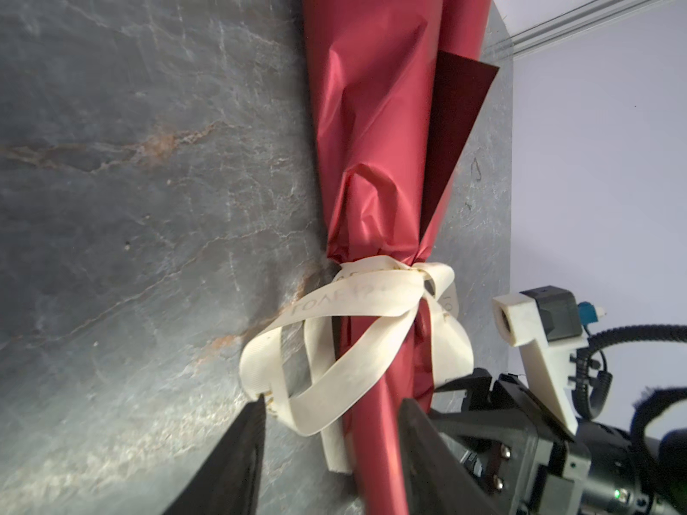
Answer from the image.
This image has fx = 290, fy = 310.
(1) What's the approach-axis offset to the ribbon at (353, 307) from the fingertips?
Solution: Looks like 0.073 meters.
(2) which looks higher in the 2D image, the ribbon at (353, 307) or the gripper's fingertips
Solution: The ribbon at (353, 307) is higher in the 2D image.
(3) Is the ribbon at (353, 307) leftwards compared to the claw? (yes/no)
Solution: No
